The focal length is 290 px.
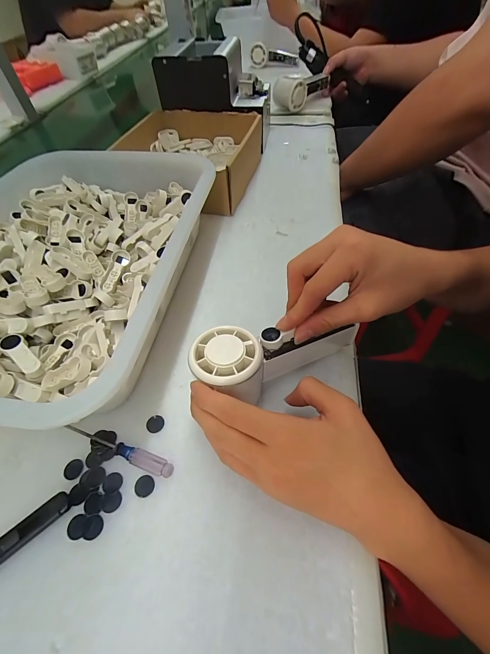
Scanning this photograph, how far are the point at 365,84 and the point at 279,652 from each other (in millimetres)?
999

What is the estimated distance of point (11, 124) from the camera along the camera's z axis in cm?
67.2

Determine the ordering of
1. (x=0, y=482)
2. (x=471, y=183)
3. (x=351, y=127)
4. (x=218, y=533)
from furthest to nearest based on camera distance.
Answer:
(x=351, y=127)
(x=471, y=183)
(x=0, y=482)
(x=218, y=533)

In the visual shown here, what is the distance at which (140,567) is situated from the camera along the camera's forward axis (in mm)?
194

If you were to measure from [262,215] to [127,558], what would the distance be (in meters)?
0.409

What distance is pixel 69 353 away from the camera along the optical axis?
25.7 cm

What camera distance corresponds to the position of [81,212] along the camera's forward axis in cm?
37.2

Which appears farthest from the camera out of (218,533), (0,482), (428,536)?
(0,482)

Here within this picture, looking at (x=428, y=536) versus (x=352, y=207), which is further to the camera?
(x=352, y=207)

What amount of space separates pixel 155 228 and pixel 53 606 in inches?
13.02

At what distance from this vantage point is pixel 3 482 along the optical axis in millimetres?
236

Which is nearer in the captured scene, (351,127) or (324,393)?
(324,393)

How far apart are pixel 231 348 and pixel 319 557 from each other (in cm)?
15.3

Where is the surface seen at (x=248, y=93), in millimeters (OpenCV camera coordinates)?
(7, -408, 500)

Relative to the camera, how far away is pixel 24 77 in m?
0.788

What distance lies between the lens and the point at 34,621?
18.3 centimetres

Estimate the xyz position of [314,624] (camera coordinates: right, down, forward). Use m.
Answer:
(0.042, 0.178, 0.172)

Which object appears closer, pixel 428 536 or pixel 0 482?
pixel 428 536

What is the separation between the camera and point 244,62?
34.36 inches

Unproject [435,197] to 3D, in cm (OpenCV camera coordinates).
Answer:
(33.7, -22.8, 50.6)

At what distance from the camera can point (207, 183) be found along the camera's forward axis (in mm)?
333

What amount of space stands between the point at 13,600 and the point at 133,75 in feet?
4.938

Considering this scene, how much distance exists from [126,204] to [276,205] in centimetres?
21.5
